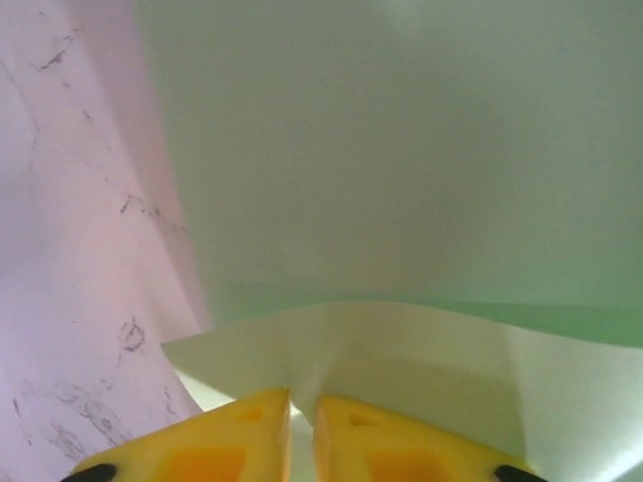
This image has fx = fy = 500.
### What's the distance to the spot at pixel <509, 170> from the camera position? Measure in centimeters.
6.1 centimeters

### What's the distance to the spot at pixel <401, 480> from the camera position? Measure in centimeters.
7.2 centimeters

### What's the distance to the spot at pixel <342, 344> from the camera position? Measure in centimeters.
8.5 centimeters

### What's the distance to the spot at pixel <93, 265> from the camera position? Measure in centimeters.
13.1 centimeters

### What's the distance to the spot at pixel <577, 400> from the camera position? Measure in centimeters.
6.5 centimeters

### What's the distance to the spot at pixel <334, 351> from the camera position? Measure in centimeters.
8.7 centimeters

